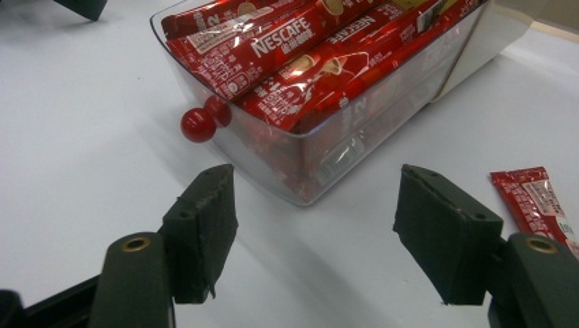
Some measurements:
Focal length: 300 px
Tell which is farther away: the small red knob at (197, 125) or the spot at pixel (82, 19).
spot at pixel (82, 19)
Tell which is farther away: the spot at pixel (226, 108) or the spot at pixel (439, 223).
spot at pixel (226, 108)
Tell which is farther away: the spot at pixel (357, 38) or the spot at pixel (96, 69).
spot at pixel (96, 69)
How far is the small red knob at (197, 125) to the spot at pixel (82, 19)? (Unit: m)
0.229
